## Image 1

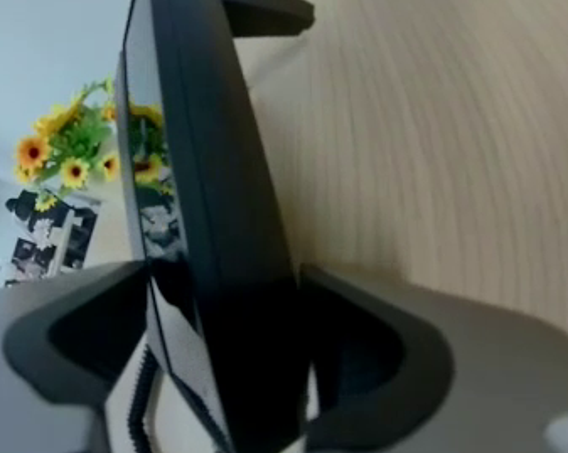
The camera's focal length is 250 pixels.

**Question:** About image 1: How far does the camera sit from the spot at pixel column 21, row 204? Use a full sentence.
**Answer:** In camera coordinates, the spot at pixel column 21, row 204 has a depth of 1.474 metres.

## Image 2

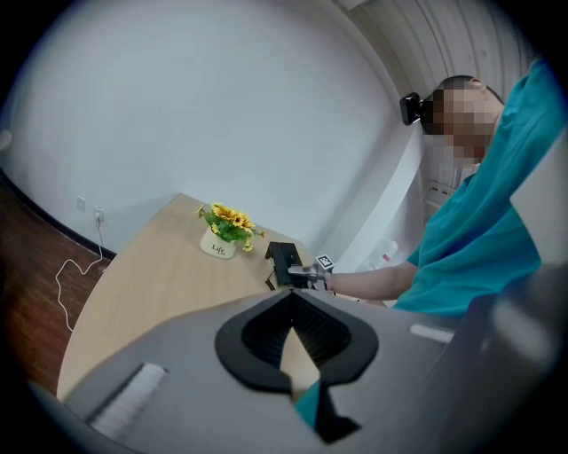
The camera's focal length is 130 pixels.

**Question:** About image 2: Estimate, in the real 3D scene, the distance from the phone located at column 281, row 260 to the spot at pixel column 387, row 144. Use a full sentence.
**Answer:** Measured in 3D, the distance from the phone located at column 281, row 260 to the spot at pixel column 387, row 144 is 1.625 metres.

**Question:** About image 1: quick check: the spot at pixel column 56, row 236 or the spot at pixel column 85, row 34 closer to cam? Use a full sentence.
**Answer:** Between the spot at pixel column 56, row 236 and the spot at pixel column 85, row 34, the lens is nearest to the spot at pixel column 85, row 34.

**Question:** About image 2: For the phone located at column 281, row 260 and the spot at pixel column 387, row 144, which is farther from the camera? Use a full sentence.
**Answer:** Given the phone located at column 281, row 260 and the spot at pixel column 387, row 144, the farther one from the lens is the spot at pixel column 387, row 144.

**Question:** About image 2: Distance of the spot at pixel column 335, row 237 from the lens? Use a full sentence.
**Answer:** From where the picture was taken, the spot at pixel column 335, row 237 is about 1.257 metres away.

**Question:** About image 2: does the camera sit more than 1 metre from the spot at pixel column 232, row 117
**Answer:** no

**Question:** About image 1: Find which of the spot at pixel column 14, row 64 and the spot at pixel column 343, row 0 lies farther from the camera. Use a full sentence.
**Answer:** Of the spot at pixel column 14, row 64 and the spot at pixel column 343, row 0, the more remote from the camera is the spot at pixel column 14, row 64.

